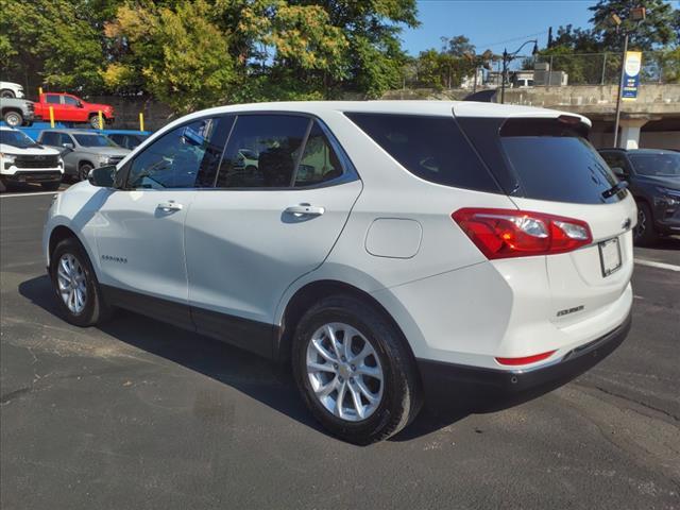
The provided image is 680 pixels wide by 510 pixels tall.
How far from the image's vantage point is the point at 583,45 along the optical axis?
7088 cm

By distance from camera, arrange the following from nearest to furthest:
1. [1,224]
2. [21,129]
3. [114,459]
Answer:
1. [114,459]
2. [1,224]
3. [21,129]

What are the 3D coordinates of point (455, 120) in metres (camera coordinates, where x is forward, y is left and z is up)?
(2.70, -0.56, 0.65)

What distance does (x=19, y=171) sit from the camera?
15.7m

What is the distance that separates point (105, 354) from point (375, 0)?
25514 mm

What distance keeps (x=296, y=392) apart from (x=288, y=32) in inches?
895

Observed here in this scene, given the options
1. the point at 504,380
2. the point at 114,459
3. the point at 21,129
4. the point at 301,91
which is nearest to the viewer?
the point at 504,380

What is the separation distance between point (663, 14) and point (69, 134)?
6806cm

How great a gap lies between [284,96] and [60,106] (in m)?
11.6

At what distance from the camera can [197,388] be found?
12.1 feet

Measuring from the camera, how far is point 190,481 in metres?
2.69

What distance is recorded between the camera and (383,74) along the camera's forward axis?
28.0 metres

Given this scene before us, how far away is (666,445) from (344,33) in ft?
85.3

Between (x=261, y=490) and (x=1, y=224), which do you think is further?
(x=1, y=224)

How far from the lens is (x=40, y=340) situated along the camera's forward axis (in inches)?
178

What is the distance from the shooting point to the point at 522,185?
2510 millimetres

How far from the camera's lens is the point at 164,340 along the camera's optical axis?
4566mm

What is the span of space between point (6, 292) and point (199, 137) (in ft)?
11.7

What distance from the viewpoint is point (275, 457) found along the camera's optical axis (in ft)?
9.46

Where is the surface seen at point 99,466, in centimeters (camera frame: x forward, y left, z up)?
(282, 121, -107)

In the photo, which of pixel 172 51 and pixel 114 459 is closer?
pixel 114 459

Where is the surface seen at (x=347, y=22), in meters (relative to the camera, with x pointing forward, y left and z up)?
(27.39, -0.39, 11.35)

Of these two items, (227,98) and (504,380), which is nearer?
(504,380)
